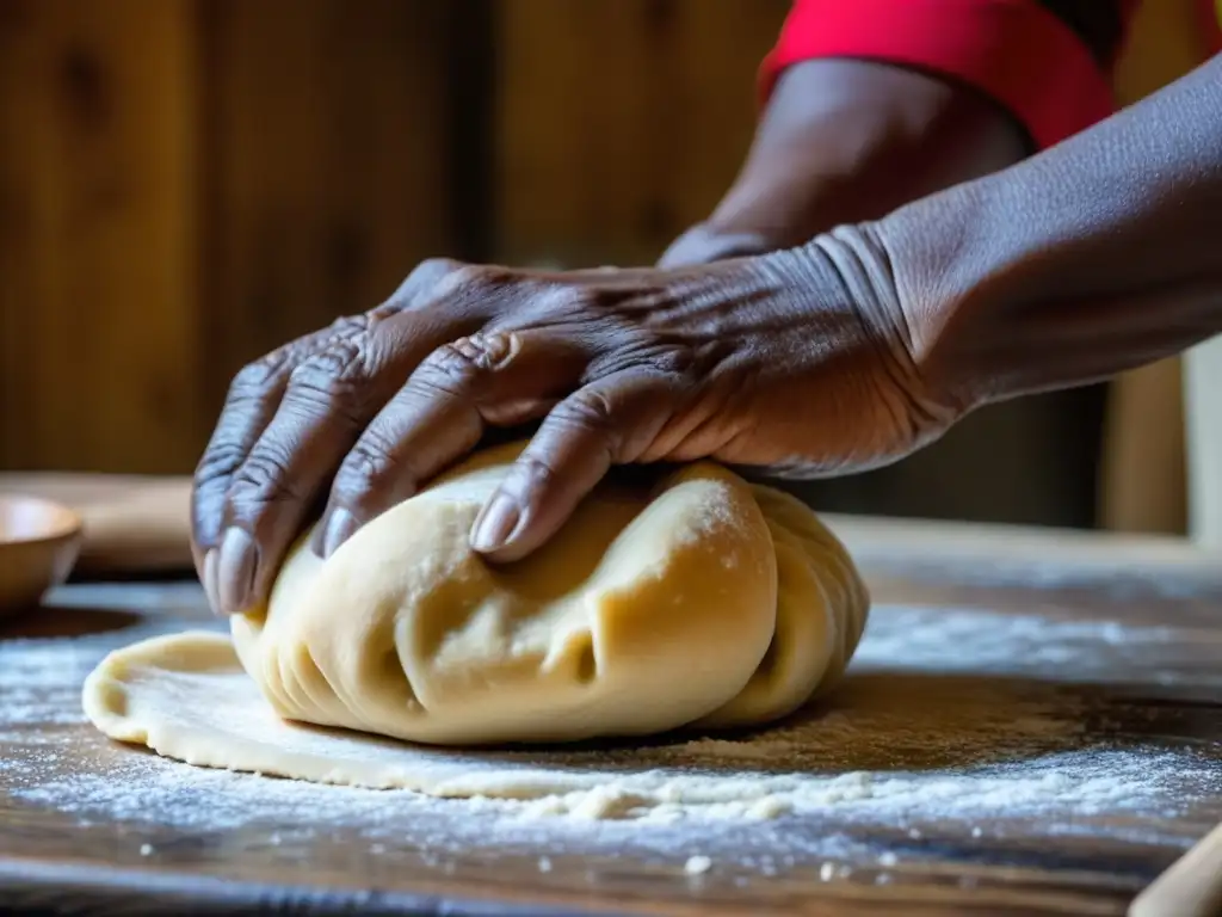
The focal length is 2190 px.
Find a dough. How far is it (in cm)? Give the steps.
Location: (537, 622)
Endpoints: (91, 677), (861, 586)
Span in pixels = sqrt((861 - 91)**2 + (677 - 586)**2) = 775 px
Real span ~ 18.0 cm
Distance from the camera = focal length * real span / span in pixels = 2190 * 18.0 / 775 = 50.9 cm
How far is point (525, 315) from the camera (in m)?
0.547
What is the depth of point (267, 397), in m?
0.561
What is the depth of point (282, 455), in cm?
53.3
